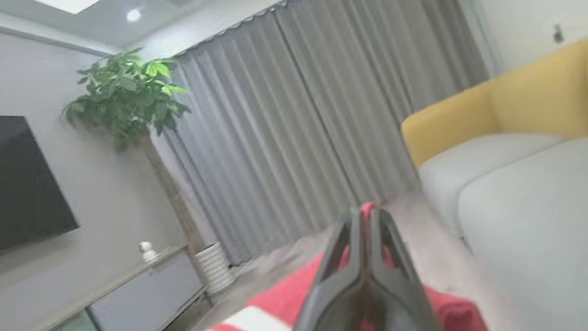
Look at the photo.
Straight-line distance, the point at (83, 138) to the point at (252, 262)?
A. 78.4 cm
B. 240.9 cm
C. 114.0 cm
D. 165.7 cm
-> D
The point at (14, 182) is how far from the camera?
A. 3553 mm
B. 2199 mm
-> B
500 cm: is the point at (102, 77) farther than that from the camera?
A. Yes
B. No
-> B
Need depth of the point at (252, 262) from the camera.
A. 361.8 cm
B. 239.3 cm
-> A
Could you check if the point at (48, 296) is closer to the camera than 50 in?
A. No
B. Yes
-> A
